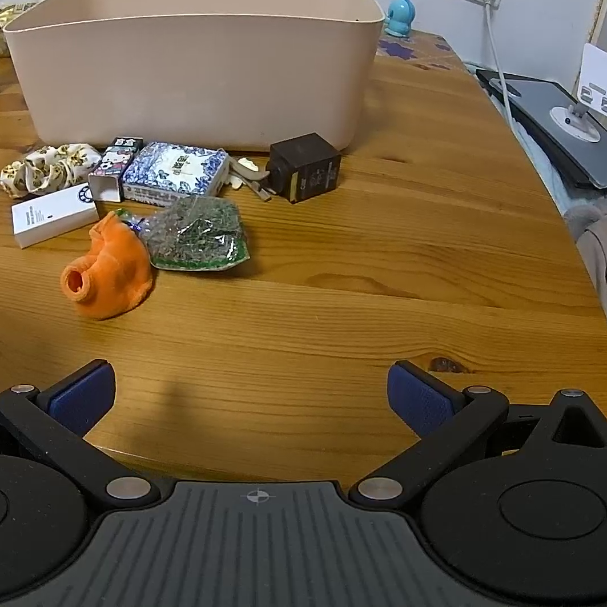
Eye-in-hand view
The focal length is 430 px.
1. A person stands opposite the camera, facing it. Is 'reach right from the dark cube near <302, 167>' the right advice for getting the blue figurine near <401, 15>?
No
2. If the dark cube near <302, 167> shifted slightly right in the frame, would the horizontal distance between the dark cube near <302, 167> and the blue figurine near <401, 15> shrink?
Yes
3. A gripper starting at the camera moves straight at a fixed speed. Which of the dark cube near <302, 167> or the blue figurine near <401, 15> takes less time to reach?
The dark cube
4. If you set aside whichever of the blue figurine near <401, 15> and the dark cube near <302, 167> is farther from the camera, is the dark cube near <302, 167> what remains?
Yes
